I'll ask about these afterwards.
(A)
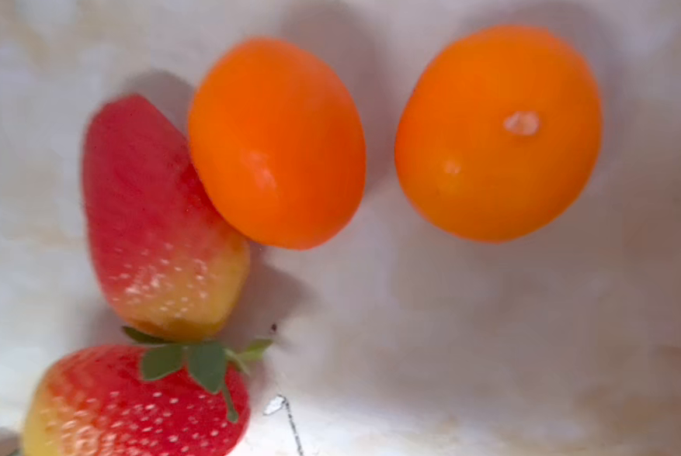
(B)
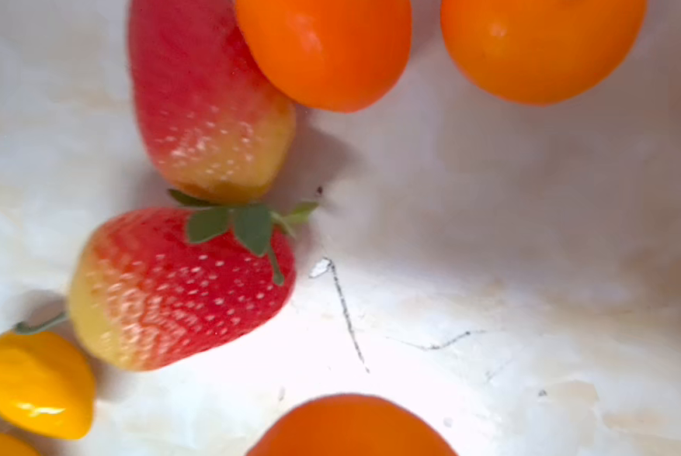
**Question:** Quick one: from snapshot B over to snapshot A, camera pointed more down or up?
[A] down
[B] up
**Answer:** B

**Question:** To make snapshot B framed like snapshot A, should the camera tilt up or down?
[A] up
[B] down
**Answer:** A

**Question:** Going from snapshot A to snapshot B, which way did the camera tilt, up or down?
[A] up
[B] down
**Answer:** B

